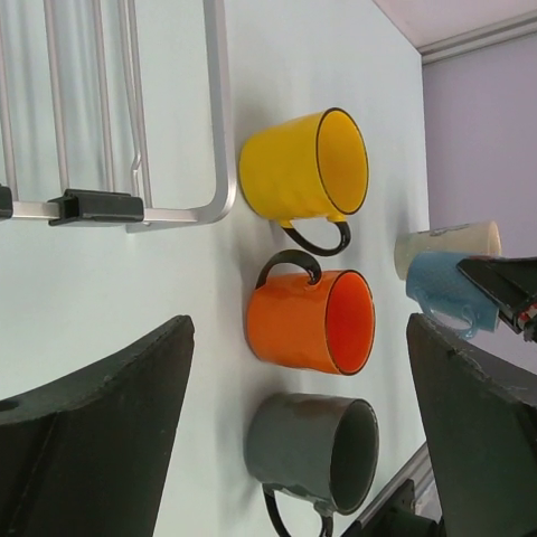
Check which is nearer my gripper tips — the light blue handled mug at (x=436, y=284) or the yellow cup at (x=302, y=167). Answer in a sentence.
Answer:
The yellow cup sits closer.
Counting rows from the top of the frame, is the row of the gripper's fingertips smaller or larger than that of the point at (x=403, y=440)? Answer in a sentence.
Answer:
The row number is smaller for the gripper's fingertips.
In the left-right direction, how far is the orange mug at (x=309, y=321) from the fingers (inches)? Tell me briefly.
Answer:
About 0.2 inches right.
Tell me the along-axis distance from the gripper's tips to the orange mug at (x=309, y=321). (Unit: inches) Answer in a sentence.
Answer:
That'd be 4.1 inches.
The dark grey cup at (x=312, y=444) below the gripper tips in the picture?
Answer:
Yes.
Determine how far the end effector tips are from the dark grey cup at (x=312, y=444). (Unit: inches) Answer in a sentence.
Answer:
The gap is 8.7 inches.
